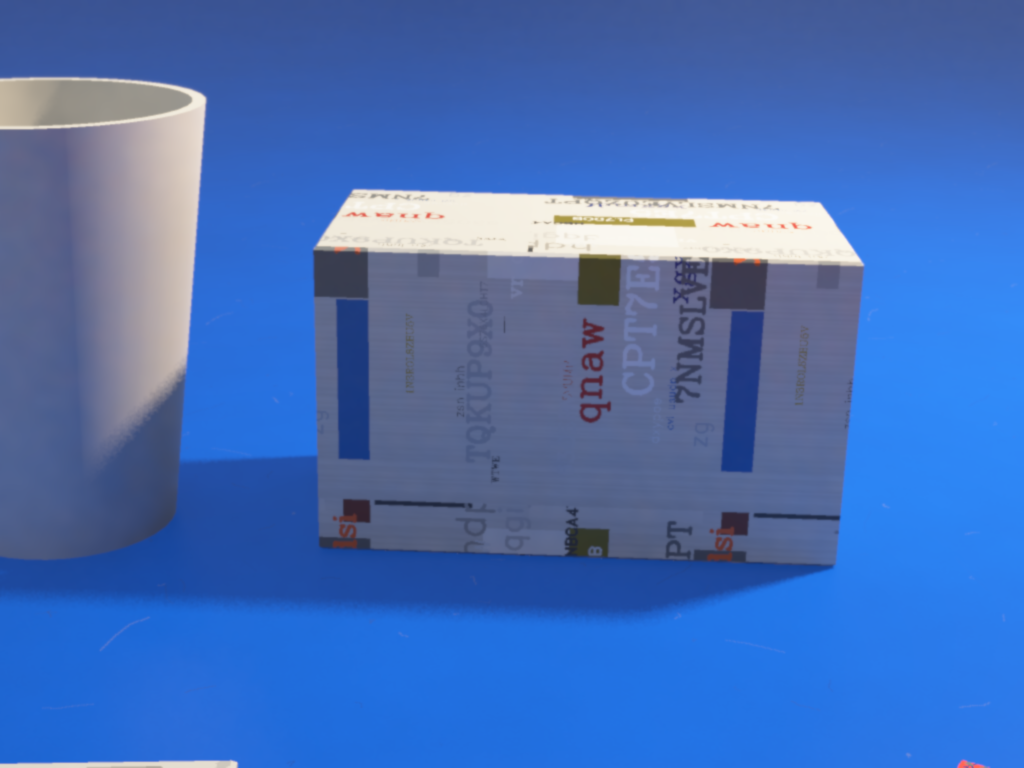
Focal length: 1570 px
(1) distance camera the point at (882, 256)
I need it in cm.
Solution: approx. 68.4 cm
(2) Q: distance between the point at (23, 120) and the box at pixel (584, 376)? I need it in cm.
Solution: approx. 16.1 cm
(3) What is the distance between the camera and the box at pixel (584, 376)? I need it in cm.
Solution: approx. 36.9 cm
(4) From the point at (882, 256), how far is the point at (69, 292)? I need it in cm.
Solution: approx. 42.4 cm
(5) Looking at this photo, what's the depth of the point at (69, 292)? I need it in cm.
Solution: approx. 35.1 cm
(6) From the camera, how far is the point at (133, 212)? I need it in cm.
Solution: approx. 35.3 cm
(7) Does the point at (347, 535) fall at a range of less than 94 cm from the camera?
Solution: yes
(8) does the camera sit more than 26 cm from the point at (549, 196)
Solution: yes
